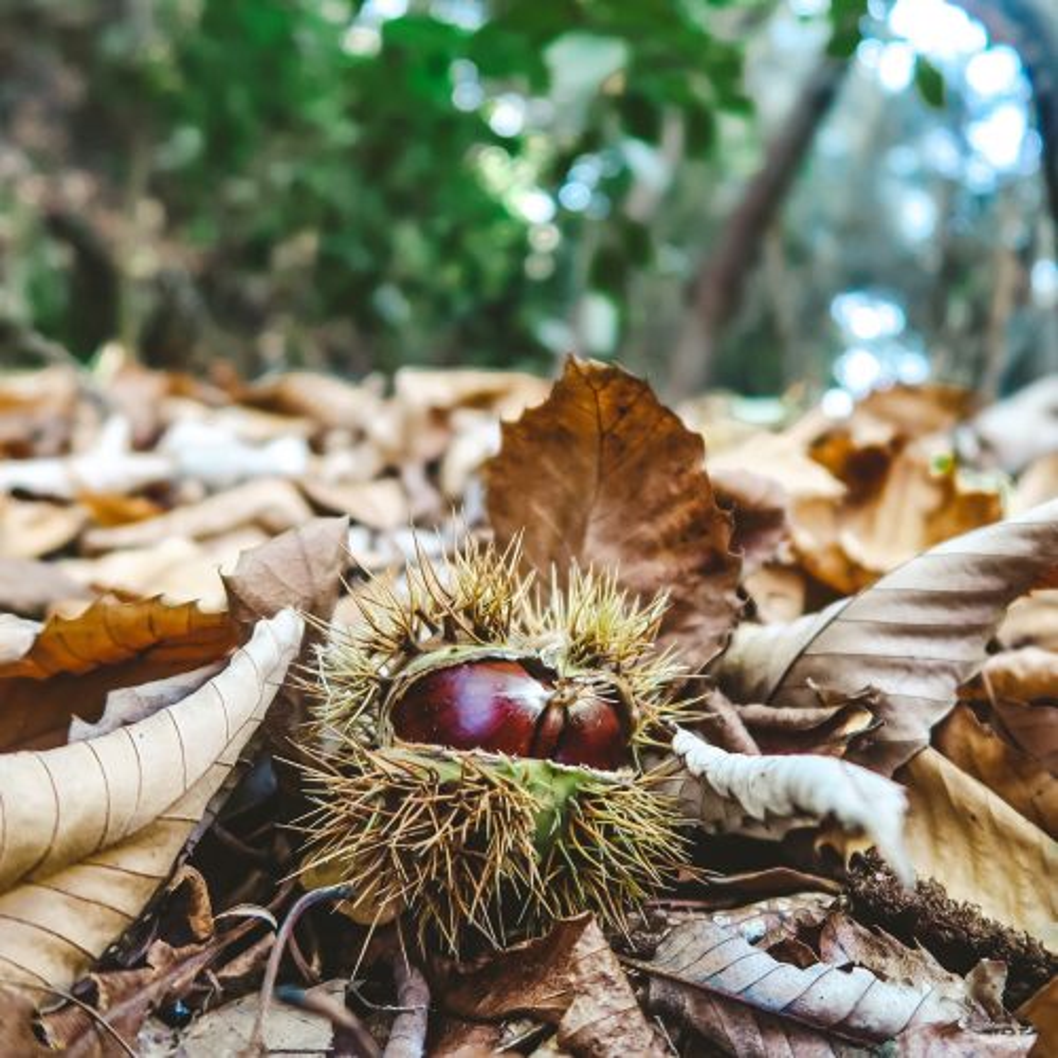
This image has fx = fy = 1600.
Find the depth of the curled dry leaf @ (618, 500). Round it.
31 cm.
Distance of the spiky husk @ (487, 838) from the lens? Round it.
25 cm.
